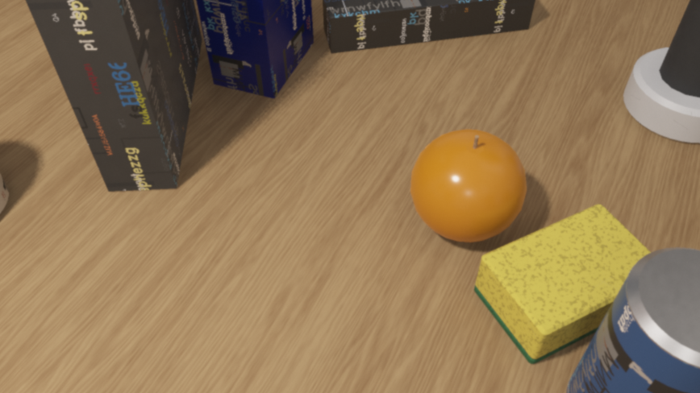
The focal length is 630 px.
The spot at column 423, row 47 sits 0.63 m from the camera.
Looking at the spot at column 380, row 279 and the box near column 419, row 18, what sits nearer the lens is the spot at column 380, row 279.
Judging by eye, the sponge near column 558, row 280 is 0.39 m from the camera.
